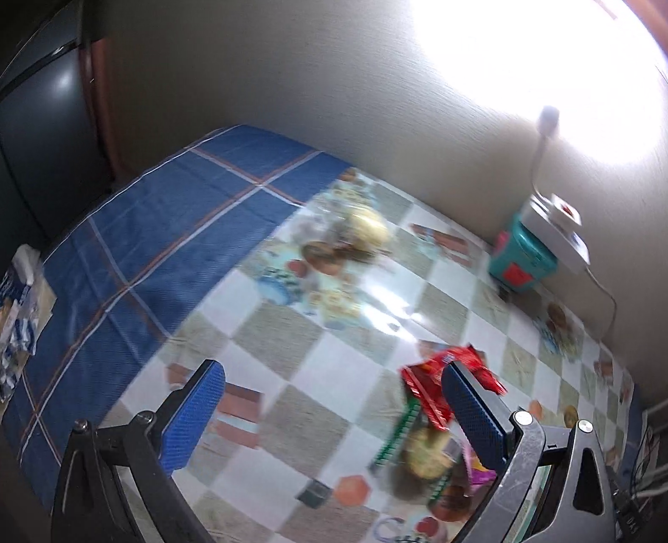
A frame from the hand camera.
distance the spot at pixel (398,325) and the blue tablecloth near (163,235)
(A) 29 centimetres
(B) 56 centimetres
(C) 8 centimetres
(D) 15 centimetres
A

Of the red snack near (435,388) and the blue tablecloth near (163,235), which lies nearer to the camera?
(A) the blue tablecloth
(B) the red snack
B

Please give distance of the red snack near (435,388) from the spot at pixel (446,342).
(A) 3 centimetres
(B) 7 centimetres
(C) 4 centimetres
B

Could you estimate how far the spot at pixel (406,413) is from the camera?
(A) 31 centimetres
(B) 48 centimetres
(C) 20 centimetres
C

